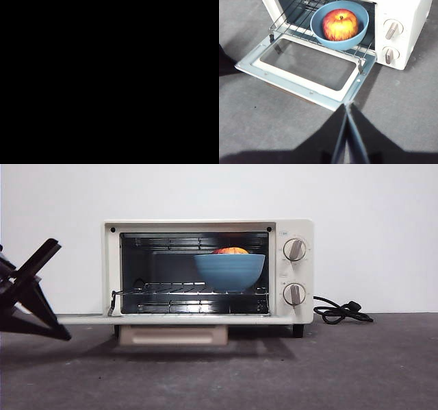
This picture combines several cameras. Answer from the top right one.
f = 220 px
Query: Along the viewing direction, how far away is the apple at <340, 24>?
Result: 16.6 in
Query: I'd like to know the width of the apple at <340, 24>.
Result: 2.8 in
